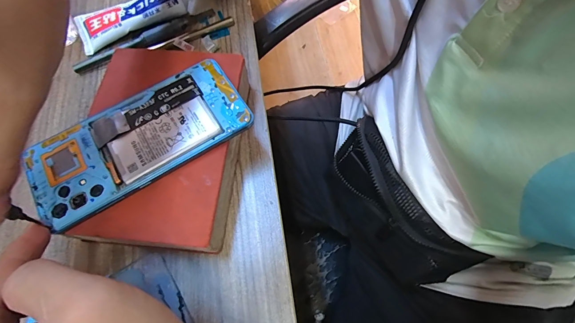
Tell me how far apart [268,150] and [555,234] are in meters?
0.206

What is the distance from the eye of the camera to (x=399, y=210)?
1.006ft

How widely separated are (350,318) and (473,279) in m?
0.152

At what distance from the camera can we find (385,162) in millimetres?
307

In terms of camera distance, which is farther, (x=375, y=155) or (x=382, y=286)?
(x=382, y=286)

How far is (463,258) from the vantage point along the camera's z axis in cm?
30.1

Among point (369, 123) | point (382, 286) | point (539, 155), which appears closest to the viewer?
point (539, 155)

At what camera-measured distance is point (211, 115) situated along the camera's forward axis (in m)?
0.224

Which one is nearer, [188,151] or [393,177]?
[188,151]

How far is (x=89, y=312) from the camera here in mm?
125

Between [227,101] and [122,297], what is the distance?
0.144m

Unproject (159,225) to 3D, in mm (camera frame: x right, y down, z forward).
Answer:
(-86, 43, 201)

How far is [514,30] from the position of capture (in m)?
0.176

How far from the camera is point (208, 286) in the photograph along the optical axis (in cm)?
22.1

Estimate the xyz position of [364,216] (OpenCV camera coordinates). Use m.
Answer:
(0.092, 0.066, 0.354)

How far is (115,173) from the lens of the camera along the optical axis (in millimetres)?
209

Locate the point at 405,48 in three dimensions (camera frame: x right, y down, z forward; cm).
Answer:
(10.6, -10.2, 26.8)

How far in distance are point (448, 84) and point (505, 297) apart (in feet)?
0.811

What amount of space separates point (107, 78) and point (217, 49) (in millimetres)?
108

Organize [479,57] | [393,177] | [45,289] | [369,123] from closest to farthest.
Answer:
1. [45,289]
2. [479,57]
3. [393,177]
4. [369,123]

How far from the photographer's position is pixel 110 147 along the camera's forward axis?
0.705ft

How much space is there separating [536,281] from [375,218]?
17.8 cm

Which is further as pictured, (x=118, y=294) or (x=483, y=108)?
(x=483, y=108)
